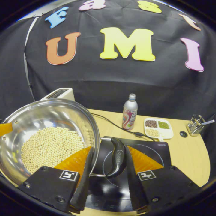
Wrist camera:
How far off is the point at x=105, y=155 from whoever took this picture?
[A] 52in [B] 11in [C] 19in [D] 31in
[B] 11in
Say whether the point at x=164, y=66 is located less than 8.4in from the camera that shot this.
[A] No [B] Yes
[A] No
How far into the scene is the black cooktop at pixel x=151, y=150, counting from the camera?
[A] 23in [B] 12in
[B] 12in
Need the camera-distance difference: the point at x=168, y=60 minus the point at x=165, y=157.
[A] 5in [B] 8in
[B] 8in
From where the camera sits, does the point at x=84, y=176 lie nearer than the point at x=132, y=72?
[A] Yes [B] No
[A] Yes
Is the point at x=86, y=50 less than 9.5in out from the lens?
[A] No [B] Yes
[A] No
